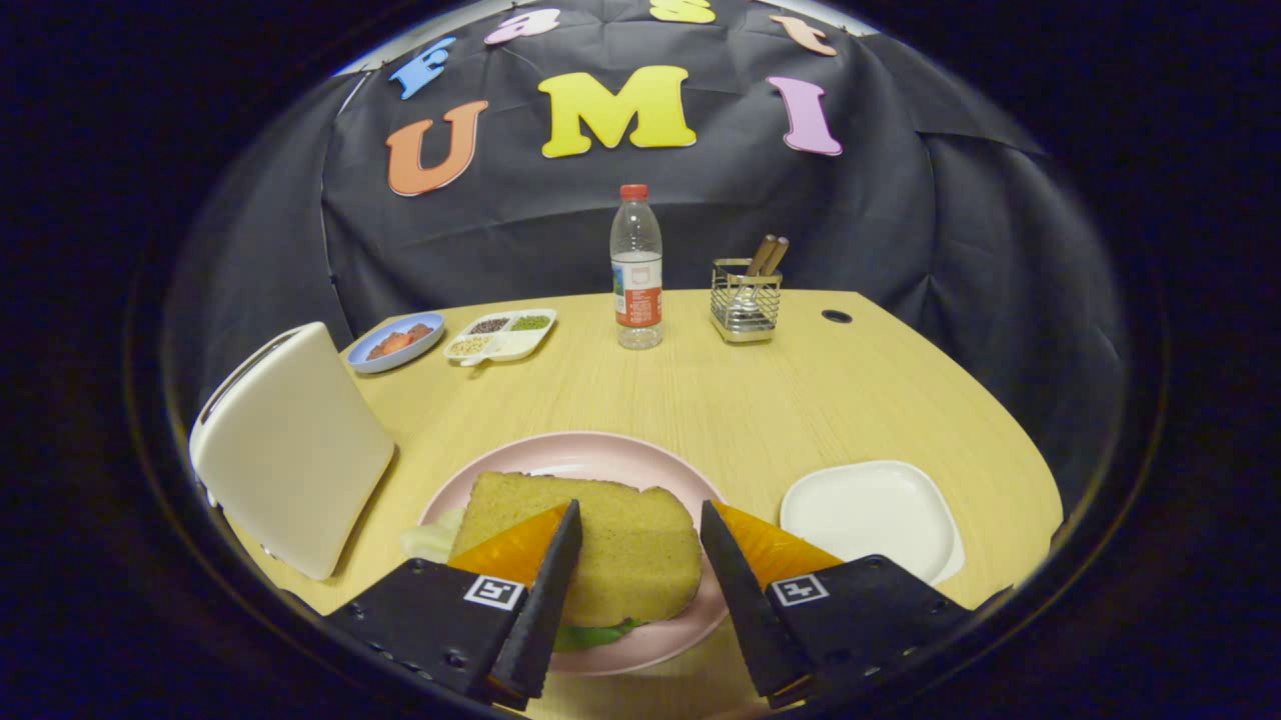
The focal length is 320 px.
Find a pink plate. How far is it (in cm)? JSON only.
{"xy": [588, 456], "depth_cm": 23.9}
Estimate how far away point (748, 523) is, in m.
0.114
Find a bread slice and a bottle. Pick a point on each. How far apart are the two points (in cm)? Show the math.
Bread slice: pixel (637, 573), depth ~ 11.0 cm
Bottle: pixel (633, 233), depth ~ 34.4 cm
Offset in the image plane ~ 28.0 cm
Depth offset = 34.4 - 11.0 = 23.4 cm
Total distance = sqrt(offset in the image plane**2 + depth offset**2) = sqrt(28.0**2 + 23.4**2) = 36.5 cm
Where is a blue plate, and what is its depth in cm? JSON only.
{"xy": [393, 358], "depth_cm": 38.2}
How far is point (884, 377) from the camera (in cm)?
32.9
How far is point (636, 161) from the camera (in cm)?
58.0
